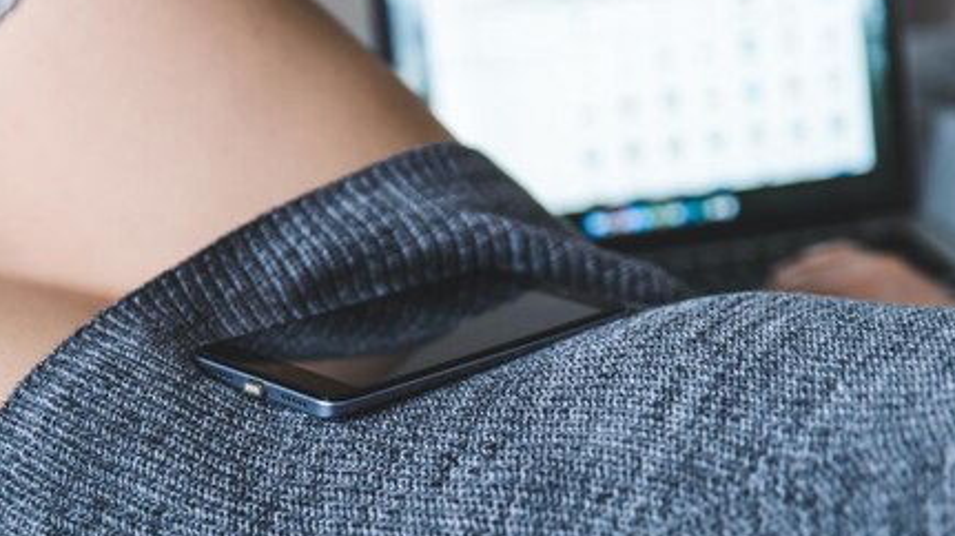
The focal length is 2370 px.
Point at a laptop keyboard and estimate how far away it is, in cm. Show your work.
Pixel: (785, 246)
Edges: (639, 255), (949, 260)
Size in pixels = sqrt((949 - 639)**2 + (260 - 255)**2) = 310 px
True size ~ 17.3 cm
Depth = focal length * true size / size in pixels = 2370 * 17.3 / 310 = 132.3 cm
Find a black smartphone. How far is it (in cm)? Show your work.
Pixel: (402, 344)
Edges: (220, 379), (628, 308)
Size in pixels = sqrt((628 - 220)**2 + (379 - 308)**2) = 414 px
True size ~ 13.5 cm
Depth = focal length * true size / size in pixels = 2370 * 13.5 / 414 = 77.3 cm
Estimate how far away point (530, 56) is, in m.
1.310
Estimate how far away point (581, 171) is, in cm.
132.0
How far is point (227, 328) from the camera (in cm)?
77.7
